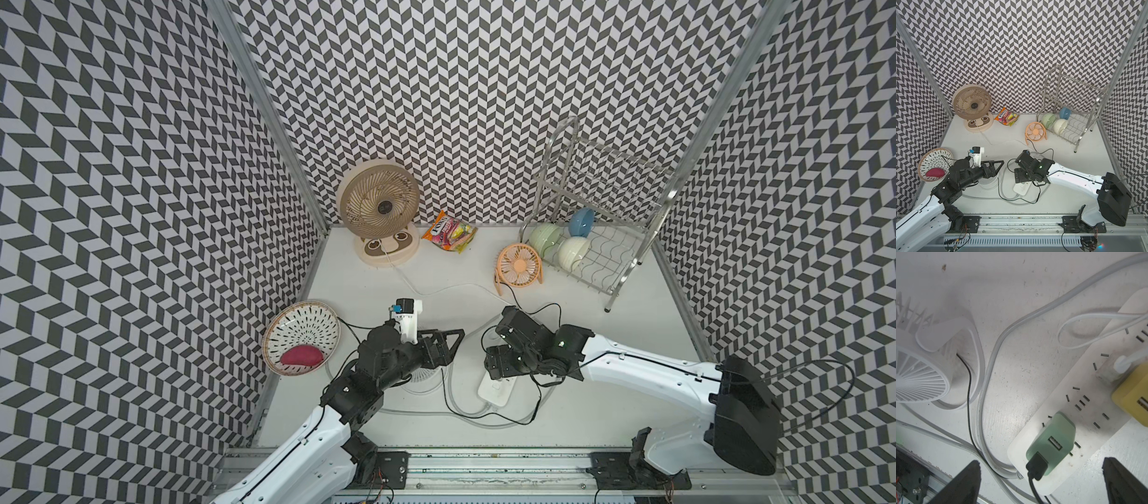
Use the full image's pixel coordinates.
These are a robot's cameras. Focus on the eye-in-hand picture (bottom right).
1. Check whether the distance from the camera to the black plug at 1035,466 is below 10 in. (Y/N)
Y
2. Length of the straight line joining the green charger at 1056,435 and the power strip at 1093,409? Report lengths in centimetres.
About 5.9 cm
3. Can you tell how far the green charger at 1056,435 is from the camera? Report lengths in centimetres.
About 11.3 cm
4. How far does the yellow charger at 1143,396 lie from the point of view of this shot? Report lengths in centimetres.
About 9.6 cm
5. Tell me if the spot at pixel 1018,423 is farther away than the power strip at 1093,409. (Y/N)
Y
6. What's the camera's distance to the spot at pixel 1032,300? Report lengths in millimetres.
About 180 mm
